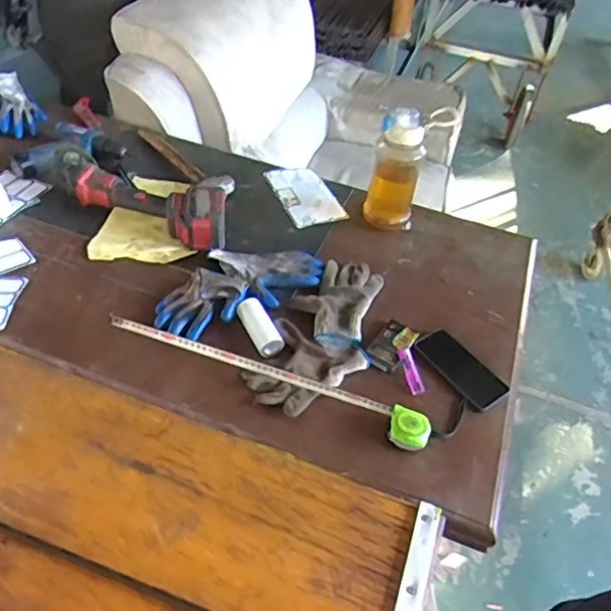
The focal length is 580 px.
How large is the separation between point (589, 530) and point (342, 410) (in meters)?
1.135

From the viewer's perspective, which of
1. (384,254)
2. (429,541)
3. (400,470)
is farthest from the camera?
(384,254)

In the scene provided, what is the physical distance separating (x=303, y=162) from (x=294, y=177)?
0.854 metres

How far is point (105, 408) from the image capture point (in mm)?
831

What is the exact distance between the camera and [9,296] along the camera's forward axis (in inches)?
37.60

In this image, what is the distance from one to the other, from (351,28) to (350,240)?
4.486 ft

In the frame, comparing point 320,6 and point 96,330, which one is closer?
point 96,330

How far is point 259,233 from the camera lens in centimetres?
113.4

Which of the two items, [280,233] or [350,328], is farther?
[280,233]

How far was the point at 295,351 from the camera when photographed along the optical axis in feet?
3.006

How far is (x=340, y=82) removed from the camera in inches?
81.88

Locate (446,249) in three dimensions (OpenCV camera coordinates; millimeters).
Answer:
(280, -111, 1149)

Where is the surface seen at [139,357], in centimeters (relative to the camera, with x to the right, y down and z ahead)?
(-25.4, 7.9, 88.3)

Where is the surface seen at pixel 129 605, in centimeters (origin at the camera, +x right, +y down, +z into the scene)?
(-20.0, 34.1, 65.8)

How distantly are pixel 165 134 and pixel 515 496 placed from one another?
4.379 feet

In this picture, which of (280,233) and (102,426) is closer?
(102,426)

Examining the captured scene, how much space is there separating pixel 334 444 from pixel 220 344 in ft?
0.759

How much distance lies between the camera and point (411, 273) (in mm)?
1096

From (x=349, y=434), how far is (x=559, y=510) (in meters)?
1.087

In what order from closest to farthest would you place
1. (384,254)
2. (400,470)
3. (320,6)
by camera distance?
(400,470) < (384,254) < (320,6)

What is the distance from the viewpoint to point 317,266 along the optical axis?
1.042m

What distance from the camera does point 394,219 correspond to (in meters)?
1.154

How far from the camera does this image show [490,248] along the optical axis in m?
1.147
